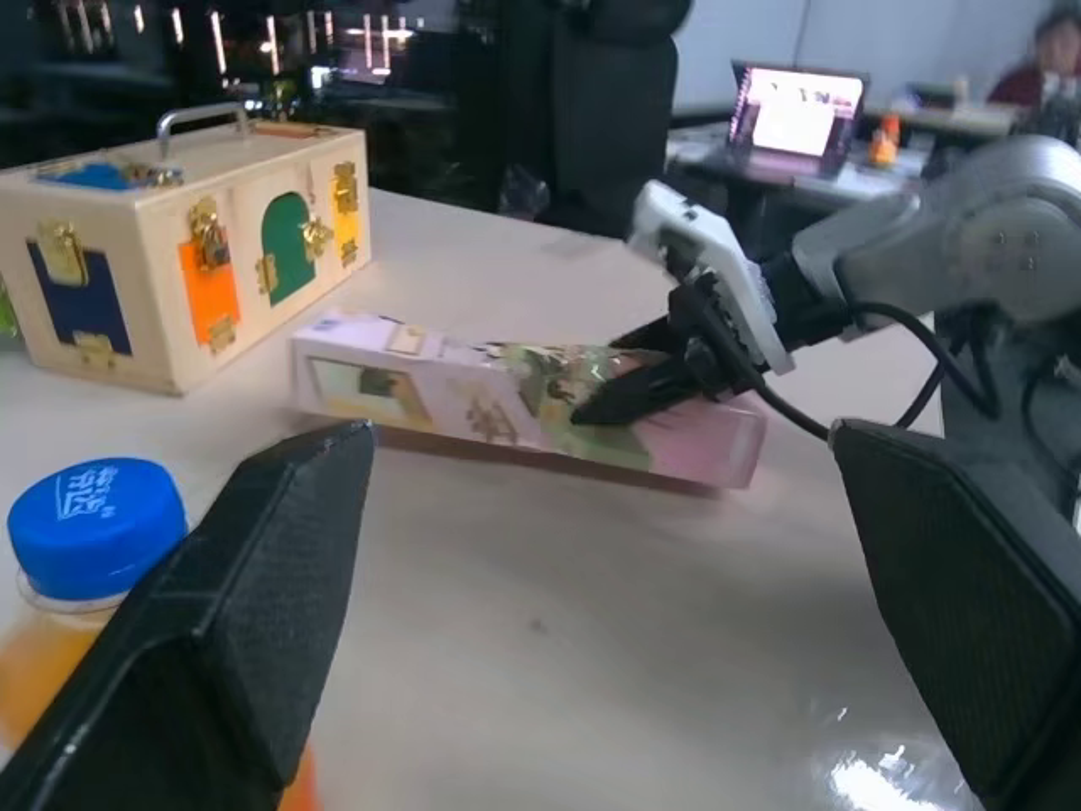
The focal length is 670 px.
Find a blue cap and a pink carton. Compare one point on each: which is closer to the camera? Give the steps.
Blue cap: pixel (92, 527), depth ≈ 11.5 cm
Pink carton: pixel (380, 370), depth ≈ 35.8 cm
Comparison: 11.5 < 35.8
Closer: blue cap
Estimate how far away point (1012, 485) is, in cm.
7.0
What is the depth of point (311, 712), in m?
0.076
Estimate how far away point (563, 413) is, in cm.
34.8
